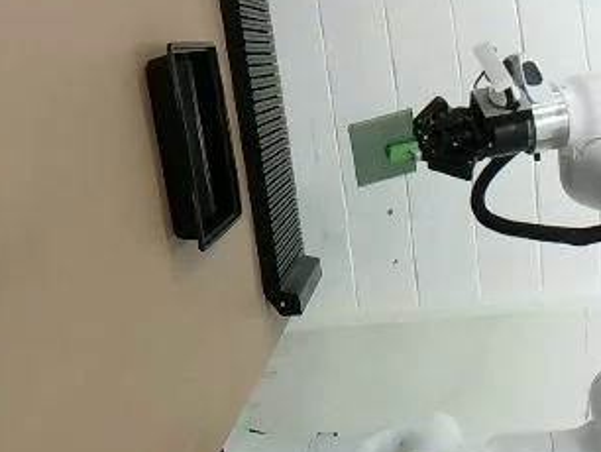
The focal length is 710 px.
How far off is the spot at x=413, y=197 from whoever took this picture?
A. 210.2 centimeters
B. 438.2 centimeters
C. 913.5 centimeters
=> A
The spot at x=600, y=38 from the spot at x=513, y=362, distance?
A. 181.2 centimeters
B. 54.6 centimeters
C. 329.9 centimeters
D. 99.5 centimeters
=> D
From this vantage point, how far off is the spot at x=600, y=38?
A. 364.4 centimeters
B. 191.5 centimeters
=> B
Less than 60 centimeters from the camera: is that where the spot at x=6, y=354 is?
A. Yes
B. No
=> A
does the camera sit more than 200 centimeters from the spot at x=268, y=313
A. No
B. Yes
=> A
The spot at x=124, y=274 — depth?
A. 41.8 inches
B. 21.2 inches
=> B
